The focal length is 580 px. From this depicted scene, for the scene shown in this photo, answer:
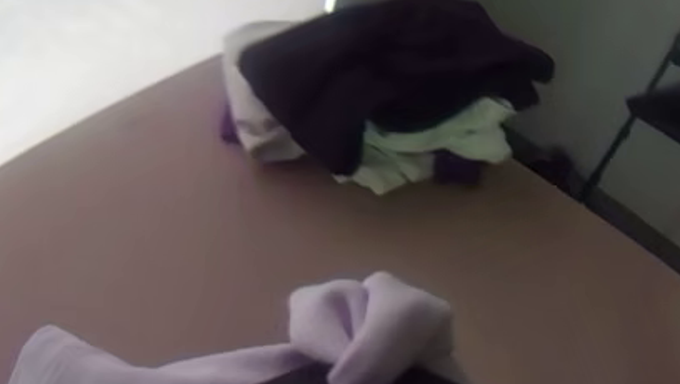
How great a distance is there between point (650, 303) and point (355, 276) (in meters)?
0.344

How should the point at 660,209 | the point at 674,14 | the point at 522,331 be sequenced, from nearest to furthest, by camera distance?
the point at 522,331
the point at 674,14
the point at 660,209

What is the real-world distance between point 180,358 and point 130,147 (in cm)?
24.8

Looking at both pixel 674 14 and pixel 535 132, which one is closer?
pixel 674 14

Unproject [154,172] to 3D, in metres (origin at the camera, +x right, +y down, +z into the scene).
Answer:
(-0.185, -0.020, 0.552)

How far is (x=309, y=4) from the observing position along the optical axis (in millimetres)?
1079

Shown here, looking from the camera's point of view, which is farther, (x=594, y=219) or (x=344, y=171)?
(x=594, y=219)

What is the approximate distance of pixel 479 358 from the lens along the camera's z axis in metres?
0.478

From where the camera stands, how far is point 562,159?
6.324 ft

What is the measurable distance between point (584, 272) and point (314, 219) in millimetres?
299

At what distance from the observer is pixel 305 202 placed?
0.568 metres

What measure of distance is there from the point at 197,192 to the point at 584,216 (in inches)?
17.59

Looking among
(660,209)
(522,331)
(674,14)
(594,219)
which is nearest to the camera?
(522,331)

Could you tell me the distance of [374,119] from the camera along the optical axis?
1.809 feet

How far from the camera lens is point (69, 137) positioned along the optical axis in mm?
560

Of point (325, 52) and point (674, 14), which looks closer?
point (325, 52)

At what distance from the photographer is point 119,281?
1.495 feet

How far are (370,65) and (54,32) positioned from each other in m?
0.427

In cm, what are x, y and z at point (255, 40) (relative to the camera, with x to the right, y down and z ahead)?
(-9.2, -16.4, 60.6)

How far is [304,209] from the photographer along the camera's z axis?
561 millimetres

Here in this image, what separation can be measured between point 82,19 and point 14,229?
351mm

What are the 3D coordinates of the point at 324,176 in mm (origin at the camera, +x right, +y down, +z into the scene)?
(-17, -17, 601)

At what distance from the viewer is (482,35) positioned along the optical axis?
59.7 cm
